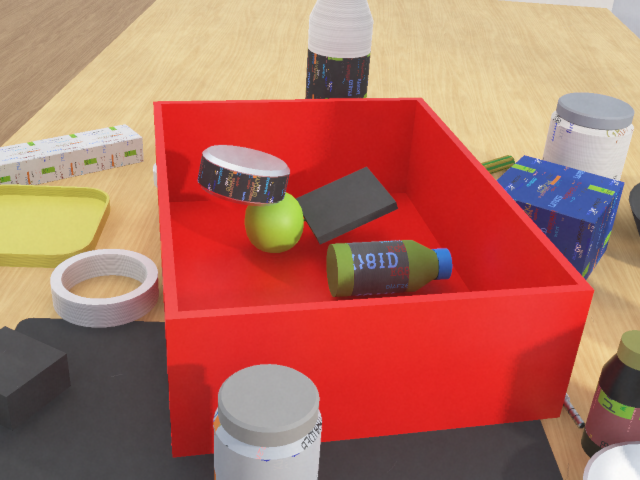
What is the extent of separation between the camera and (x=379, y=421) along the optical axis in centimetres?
58.5

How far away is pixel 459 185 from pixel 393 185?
169 mm

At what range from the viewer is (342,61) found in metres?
0.921

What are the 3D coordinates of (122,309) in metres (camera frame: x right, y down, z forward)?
(-0.172, 0.060, 0.687)

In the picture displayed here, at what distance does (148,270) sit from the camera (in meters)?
0.729

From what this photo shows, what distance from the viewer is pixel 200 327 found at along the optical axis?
1.676ft

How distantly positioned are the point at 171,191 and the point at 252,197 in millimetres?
196

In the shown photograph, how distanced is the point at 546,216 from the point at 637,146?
459 mm

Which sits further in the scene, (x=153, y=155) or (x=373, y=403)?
(x=153, y=155)

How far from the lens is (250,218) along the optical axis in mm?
781

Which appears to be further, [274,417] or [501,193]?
[501,193]

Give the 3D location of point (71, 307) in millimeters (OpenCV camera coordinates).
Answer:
(-215, 58, 683)

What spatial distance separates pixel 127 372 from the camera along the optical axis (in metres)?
0.639

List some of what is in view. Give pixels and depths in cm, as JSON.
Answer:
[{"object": "tile", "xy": [345, 205], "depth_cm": 79.4}]

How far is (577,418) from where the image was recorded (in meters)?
0.613

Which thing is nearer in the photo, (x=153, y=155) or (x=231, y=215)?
(x=231, y=215)

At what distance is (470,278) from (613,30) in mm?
1186

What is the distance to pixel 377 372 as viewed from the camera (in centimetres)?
56.0
